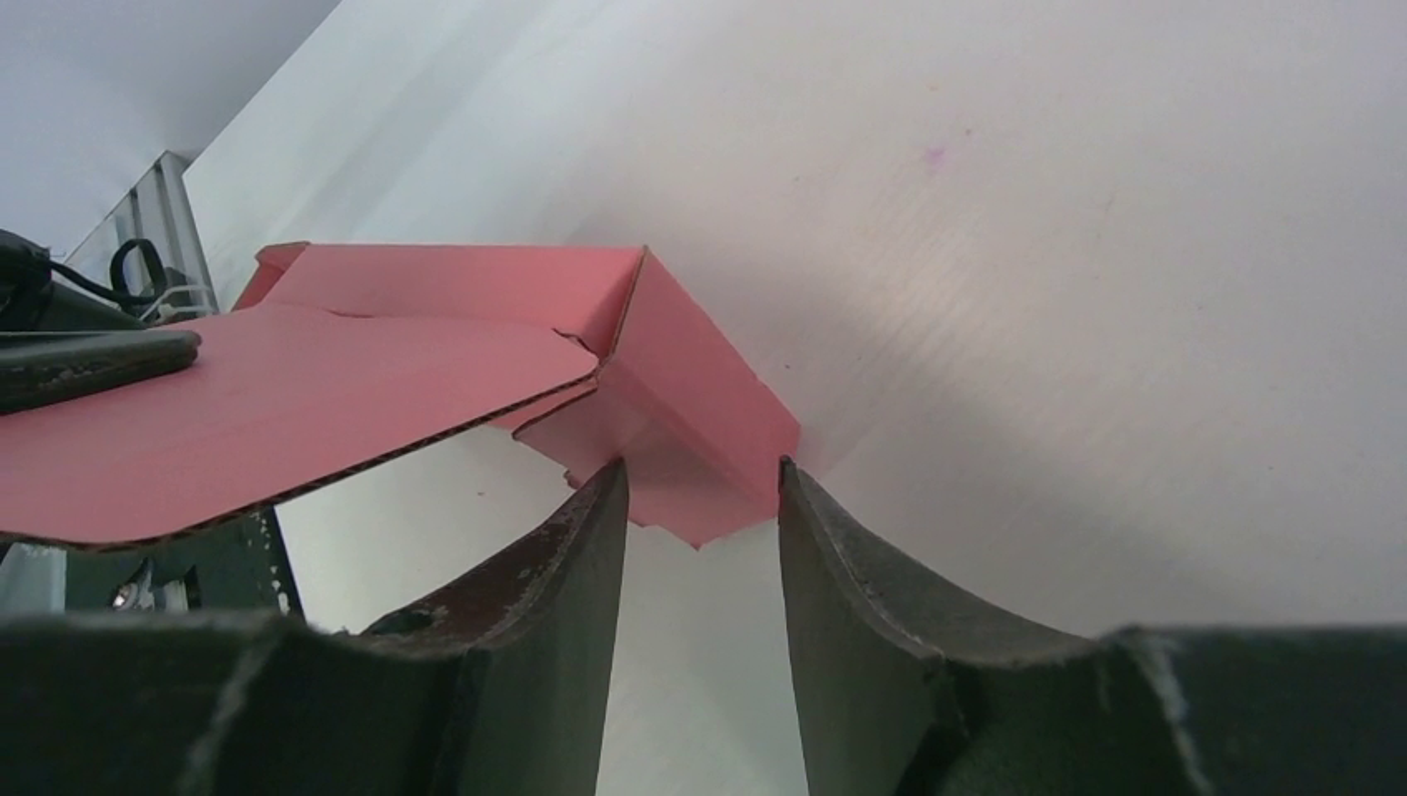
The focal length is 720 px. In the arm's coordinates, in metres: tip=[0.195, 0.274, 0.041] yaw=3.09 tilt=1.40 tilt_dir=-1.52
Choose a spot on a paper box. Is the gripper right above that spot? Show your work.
Paper box: at (664, 390)
Where the gripper would land: (702, 479)
Error right in the image ≈ 0.005 m (measured parallel to the ground, though from here the point appears left of the landing spot)
Error up in the image ≈ 0.009 m
Image right, in the arm's axes = (cos(yaw), sin(yaw)) = (cos(3.09), sin(3.09)) = (-0.999, 0.052)
Image up, in the arm's axes = (-sin(yaw), cos(yaw)) = (-0.052, -0.999)
Move = error right * image right + error up * image up = 0.005 * (-0.999, 0.052) + 0.009 * (-0.052, -0.999) = (-0.005, -0.009) m
Goal = tip + move = (0.195, 0.274) + (-0.005, -0.009) = (0.190, 0.265) m
Distance to move = sqrt((-0.005)^2 + (-0.009)^2) = 0.010 m
Lined up (within 0.02 m)? 0.010 < 0.02, so yes
